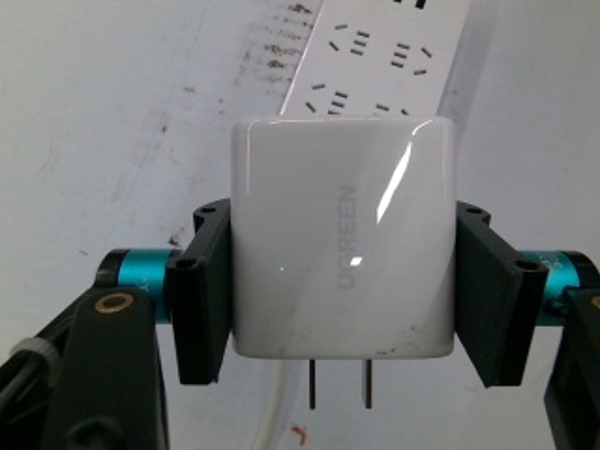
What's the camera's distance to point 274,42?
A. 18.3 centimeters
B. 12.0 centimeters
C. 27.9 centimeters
C. 27.9 centimeters
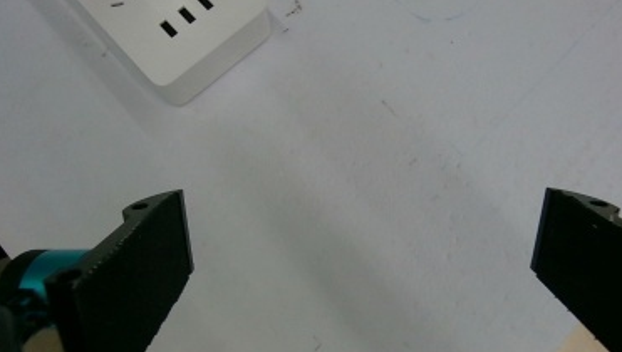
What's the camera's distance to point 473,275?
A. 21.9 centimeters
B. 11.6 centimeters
A. 21.9 centimeters
